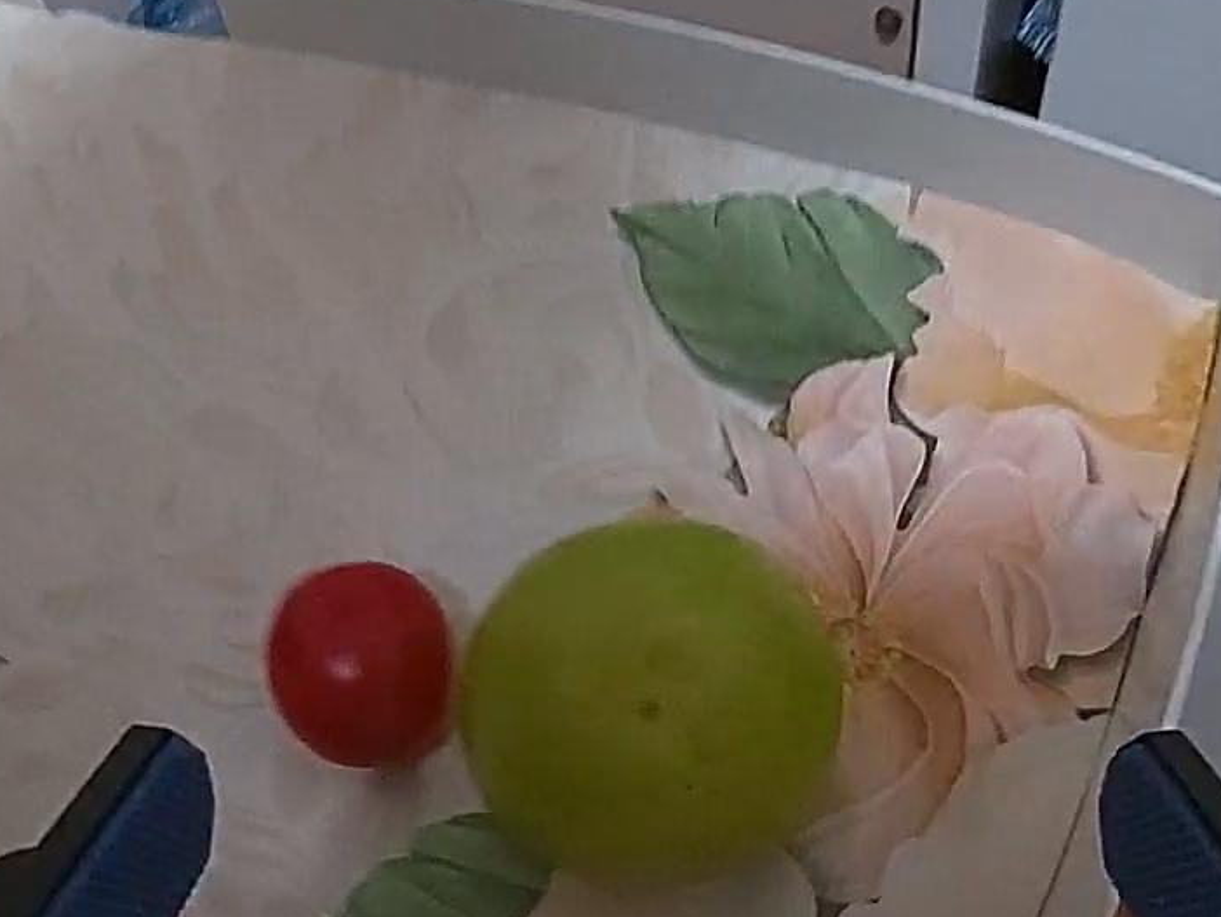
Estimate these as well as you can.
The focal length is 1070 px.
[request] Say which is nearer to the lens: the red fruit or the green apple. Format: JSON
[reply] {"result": "green apple"}
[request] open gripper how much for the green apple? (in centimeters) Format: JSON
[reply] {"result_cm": 5.0}
